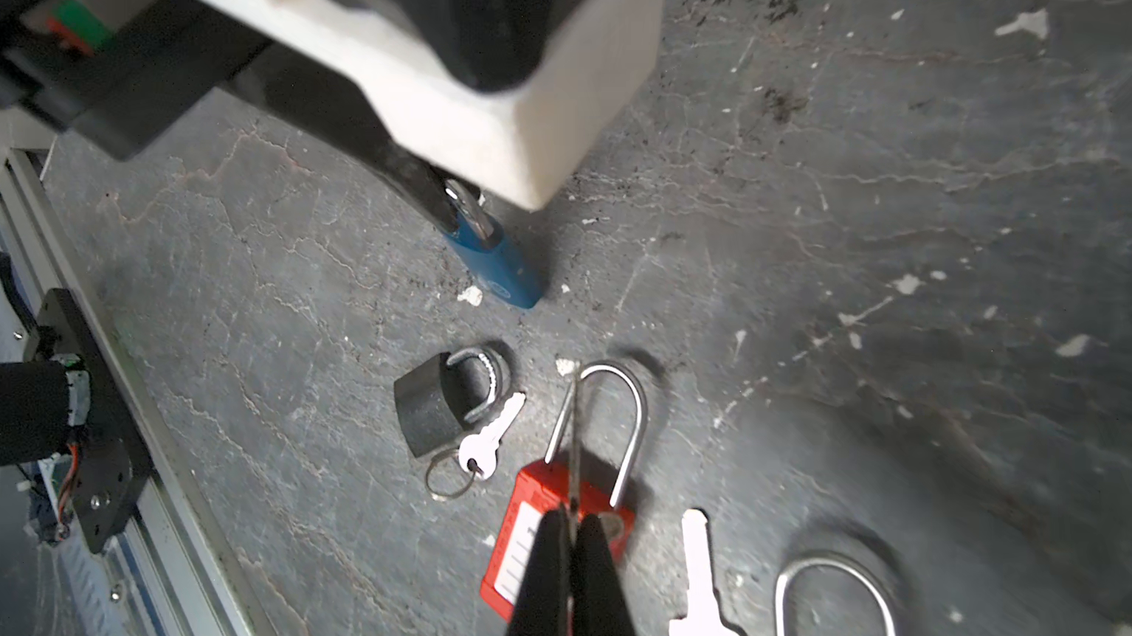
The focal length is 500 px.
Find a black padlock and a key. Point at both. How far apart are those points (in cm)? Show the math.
Black padlock: pixel (436, 409), depth ~ 19.8 cm
Key: pixel (480, 443), depth ~ 20.0 cm
Gap in the image plane ~ 2.2 cm
Depth gap = 20.0 - 19.8 = 0.2 cm
Straight-line distance = sqrt(gap in the image plane**2 + depth gap**2) = sqrt(2.2**2 + 0.2**2) = 2.2 cm
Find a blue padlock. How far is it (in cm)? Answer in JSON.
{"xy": [491, 256], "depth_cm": 16.7}
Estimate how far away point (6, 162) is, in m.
0.505
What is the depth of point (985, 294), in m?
0.133
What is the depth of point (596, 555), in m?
0.079
